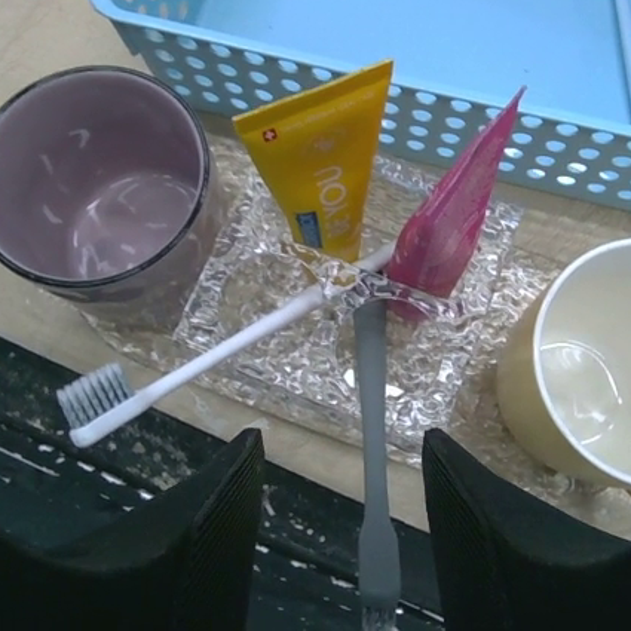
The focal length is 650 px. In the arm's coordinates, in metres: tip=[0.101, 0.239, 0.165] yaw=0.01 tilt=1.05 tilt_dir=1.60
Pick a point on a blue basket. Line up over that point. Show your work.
Blue basket: at (257, 3)
Going straight down, the gripper lands at: (355, 469)
Gap right in the picture ≈ -0.054 m
Gap up in the picture ≈ 0.250 m
Picture right, in the arm's axes = (cos(yaw), sin(yaw)) = (cos(0.01), sin(0.01)) = (1.000, 0.010)
Picture up, in the arm's axes = (-sin(yaw), cos(yaw)) = (-0.010, 1.000)
Move = gap right · picture right + gap up · picture up = -0.054 · (1.000, 0.010) + 0.250 · (-0.010, 1.000) = (-0.057, 0.249) m
Target = tip + move = (0.101, 0.239) + (-0.057, 0.249) = (0.044, 0.488) m
Length of the move = √((-0.057)² + 0.249²) = 0.255 m
Lined up before moving (within 0.02 m)? 0.255 ≥ 0.02, so no
